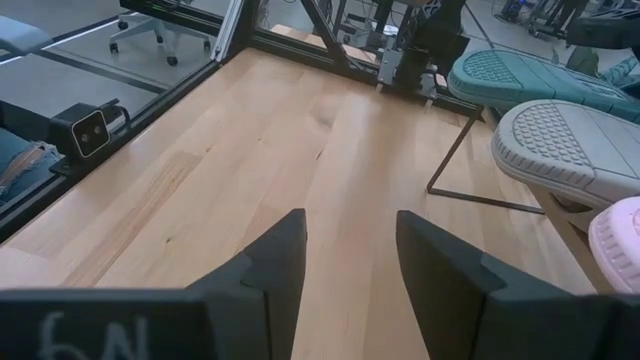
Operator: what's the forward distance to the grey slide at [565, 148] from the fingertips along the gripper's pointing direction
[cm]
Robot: I'd say 9 cm.
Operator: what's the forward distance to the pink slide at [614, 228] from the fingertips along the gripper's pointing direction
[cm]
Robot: I'd say 3 cm.
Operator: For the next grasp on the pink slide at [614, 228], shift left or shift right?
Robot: right
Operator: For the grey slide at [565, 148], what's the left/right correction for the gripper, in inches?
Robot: 5 in to the right.
